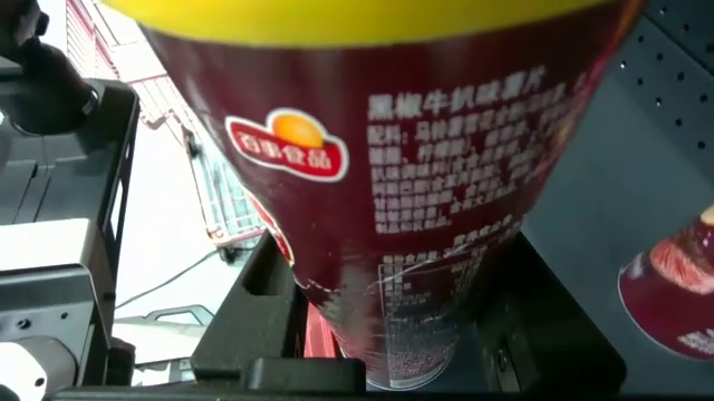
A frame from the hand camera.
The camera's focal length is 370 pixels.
The spot at (67, 134) sits 41.5 cm from the camera.
The spot at (628, 149) has a depth from the camera of 29.6 cm.
The depth of the spot at (189, 254) minus the depth of the spot at (84, 173) comes out to 80.9 cm.
Seen from the camera, the spot at (644, 348) lies at a depth of 21.1 cm.
